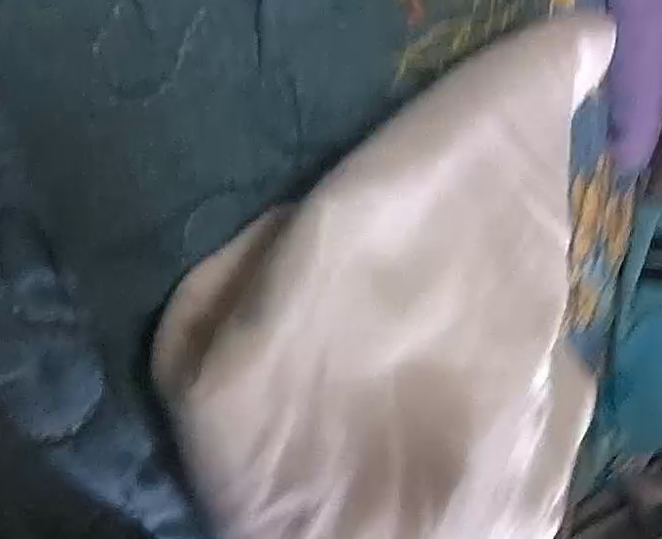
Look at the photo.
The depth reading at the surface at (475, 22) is 20.5 centimetres.
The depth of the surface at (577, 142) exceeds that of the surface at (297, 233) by 17.5 centimetres.
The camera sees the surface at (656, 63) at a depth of 37.3 centimetres.
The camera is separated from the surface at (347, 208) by 15.0 centimetres.
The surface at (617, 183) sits 44.3 centimetres from the camera.
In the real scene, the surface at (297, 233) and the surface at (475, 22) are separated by 10.2 centimetres, point to point.
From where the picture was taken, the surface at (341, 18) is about 15.2 centimetres away.
